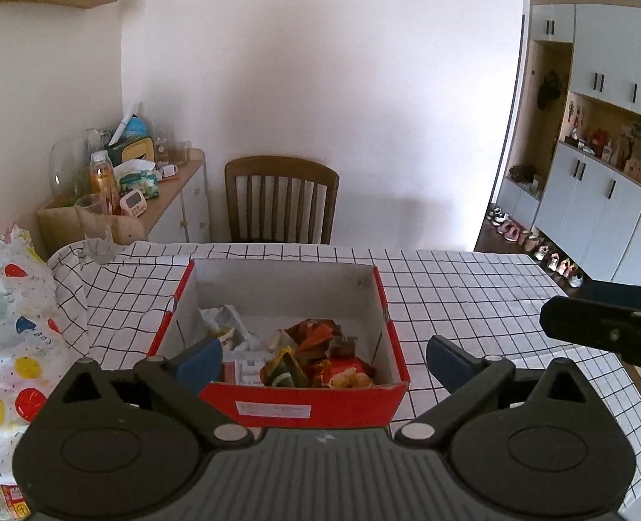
the depth at the wooden chair at pixel column 281, row 199 (mm)?
Answer:
1205 millimetres.
Who's closer to the camera, the red cardboard box at pixel column 303, row 406 or the surface at column 319, row 519?
Answer:
The surface at column 319, row 519.
please estimate depth for the surface at column 234, row 192
Use mm.
Answer:
1173 millimetres.
Compare the surface at column 200, row 222 with the surface at column 359, row 342: which one is closer to the camera?
Answer:
The surface at column 359, row 342.
